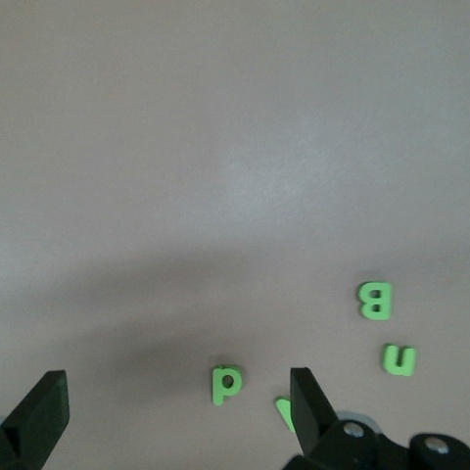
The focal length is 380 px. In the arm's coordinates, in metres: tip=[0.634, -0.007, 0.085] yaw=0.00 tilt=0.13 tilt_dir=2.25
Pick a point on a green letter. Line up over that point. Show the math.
Green letter: pixel (375, 294)
Where the gripper would land: (198, 323)
Gap right in the image ~ 0.118 m
Gap up in the image ~ 0.019 m
Image right, in the arm's axes = (cos(yaw), sin(yaw)) = (cos(0.00), sin(0.00)) = (1.000, 0.000)
Image up, in the arm's axes = (-sin(yaw), cos(yaw)) = (0.000, 1.000)
Move = gap right * image right + gap up * image up = 0.118 * (1.000, 0.000) + 0.019 * (0.000, 1.000) = (0.118, 0.019) m
Goal = tip + move = (0.634, -0.007) + (0.118, 0.019) = (0.752, 0.012) m
Distance to move = sqrt(0.118**2 + 0.019**2) = 0.120 m
Lined up already (within 0.02 m)? 0.120 >= 0.02, so no
